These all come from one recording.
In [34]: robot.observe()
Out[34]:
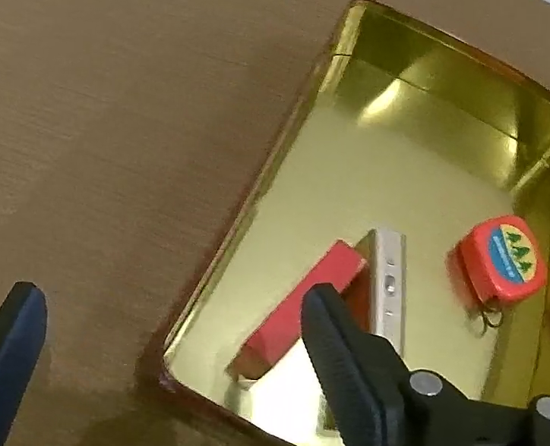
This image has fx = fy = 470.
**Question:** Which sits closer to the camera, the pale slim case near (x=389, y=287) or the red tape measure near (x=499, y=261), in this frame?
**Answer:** The pale slim case

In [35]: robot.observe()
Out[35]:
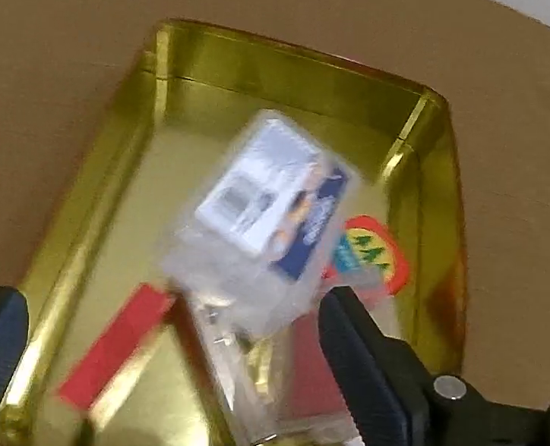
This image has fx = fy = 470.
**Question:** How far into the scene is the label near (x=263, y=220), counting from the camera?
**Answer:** 192 mm

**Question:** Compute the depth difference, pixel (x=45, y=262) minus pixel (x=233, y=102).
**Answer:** -101 mm

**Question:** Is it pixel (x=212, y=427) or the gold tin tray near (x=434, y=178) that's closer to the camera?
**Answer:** Pixel (x=212, y=427)

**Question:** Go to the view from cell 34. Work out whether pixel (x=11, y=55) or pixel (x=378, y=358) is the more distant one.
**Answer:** Pixel (x=11, y=55)

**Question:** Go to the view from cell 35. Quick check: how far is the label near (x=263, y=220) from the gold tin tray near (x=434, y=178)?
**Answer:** 108 mm

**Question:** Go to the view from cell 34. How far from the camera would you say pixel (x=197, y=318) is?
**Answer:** 196 mm

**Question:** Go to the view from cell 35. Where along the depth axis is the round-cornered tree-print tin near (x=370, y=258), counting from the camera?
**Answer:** 222 mm

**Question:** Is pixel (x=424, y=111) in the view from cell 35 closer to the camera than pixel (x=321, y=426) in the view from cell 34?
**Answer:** No

